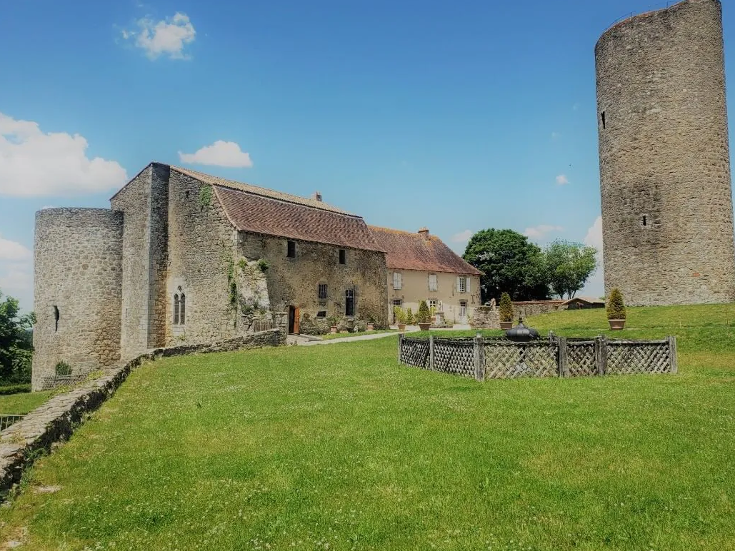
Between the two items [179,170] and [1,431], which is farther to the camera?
[179,170]

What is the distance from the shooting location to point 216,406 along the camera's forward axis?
423 inches

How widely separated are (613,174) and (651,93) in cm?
452

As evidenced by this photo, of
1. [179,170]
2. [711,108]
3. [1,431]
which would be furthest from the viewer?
[179,170]

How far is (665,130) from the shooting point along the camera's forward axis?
2709cm

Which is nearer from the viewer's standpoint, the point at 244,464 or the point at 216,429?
the point at 244,464

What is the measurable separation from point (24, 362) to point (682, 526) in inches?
1025

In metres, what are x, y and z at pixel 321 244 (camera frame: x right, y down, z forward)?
(-2.94, -1.99, 33.25)

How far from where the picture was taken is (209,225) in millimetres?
30347

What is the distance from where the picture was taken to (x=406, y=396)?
36.0ft

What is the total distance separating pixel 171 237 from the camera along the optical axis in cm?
3228

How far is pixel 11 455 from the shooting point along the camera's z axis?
6609 millimetres

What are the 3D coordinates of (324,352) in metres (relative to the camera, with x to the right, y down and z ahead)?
(-1.75, 3.16, 21.18)

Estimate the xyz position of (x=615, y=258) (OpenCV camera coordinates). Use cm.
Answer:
(1399, -95, 2917)

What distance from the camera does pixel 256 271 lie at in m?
28.3

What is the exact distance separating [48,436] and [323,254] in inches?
1013

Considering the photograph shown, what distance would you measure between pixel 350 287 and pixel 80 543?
99.6 feet

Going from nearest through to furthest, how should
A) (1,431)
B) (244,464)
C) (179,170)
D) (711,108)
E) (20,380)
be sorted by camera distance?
1. (244,464)
2. (1,431)
3. (711,108)
4. (179,170)
5. (20,380)

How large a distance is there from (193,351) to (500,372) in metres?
15.0

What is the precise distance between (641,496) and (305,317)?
27.3 metres

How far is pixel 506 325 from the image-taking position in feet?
98.7

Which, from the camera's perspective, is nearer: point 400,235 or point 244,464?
point 244,464

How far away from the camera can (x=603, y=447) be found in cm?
708
